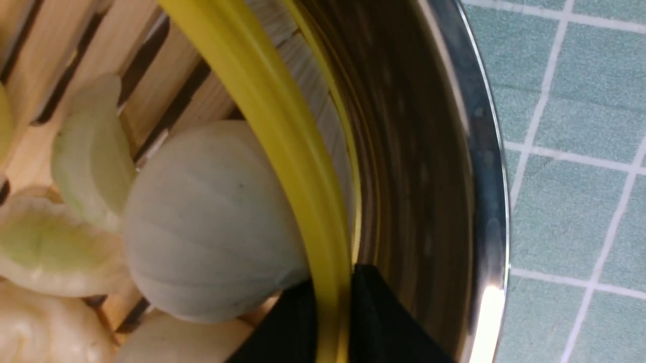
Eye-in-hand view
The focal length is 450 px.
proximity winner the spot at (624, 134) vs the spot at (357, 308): The spot at (357, 308)
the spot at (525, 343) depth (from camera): 0.18 m
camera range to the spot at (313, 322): 0.09 m
